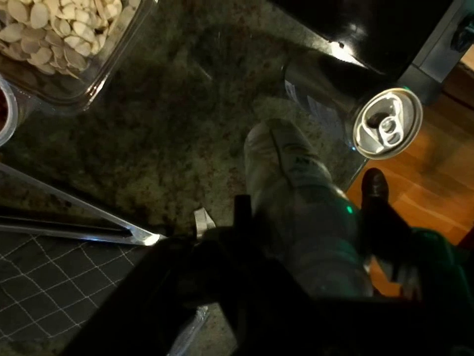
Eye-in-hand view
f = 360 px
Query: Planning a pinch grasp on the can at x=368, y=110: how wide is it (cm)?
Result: ~5.8cm
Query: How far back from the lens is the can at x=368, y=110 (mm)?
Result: ~258mm
